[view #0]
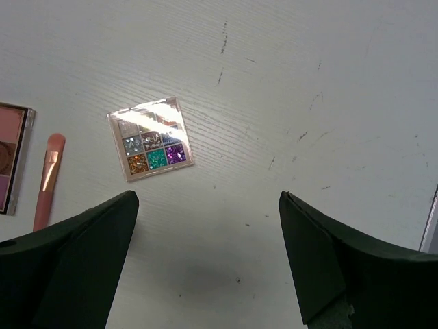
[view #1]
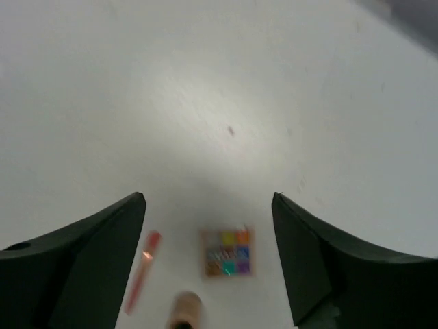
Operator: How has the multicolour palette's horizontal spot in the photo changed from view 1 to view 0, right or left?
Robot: left
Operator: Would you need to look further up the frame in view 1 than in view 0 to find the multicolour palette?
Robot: no
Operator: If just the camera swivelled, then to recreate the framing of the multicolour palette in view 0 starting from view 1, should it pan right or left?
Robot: right
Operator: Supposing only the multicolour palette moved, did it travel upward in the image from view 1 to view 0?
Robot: yes
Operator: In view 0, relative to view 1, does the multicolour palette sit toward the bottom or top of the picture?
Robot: top
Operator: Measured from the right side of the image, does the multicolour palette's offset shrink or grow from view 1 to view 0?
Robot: grow
